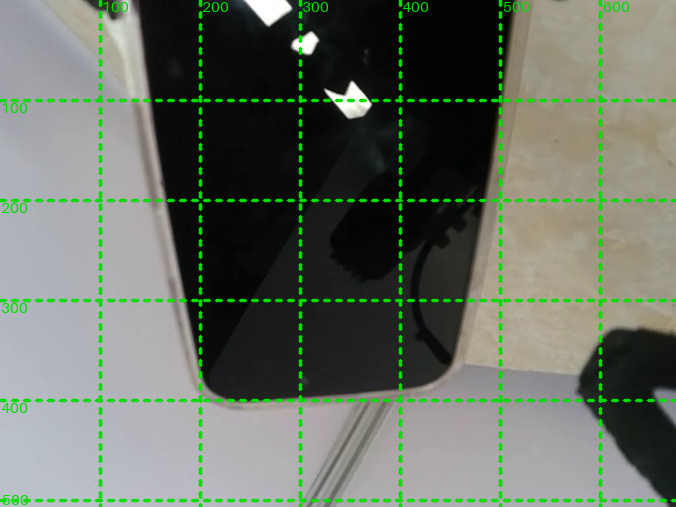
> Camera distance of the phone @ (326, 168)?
Looks like 11.0 centimetres.
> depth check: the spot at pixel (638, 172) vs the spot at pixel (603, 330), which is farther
The spot at pixel (603, 330).
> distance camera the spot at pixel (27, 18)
The depth is 49.5 centimetres.
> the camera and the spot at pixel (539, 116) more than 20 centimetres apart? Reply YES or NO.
YES
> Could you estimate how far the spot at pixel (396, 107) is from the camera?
Maybe 10.4 centimetres.
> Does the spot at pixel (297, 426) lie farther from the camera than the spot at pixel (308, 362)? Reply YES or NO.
YES
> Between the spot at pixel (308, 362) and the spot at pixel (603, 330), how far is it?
Somewhere around 38.1 centimetres.
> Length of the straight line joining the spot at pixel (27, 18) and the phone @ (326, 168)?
Looks like 55.8 centimetres.
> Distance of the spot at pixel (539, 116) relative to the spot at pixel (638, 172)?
Best guess: 6.9 centimetres.
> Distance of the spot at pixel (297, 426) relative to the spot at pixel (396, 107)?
Straight line: 63.6 centimetres.
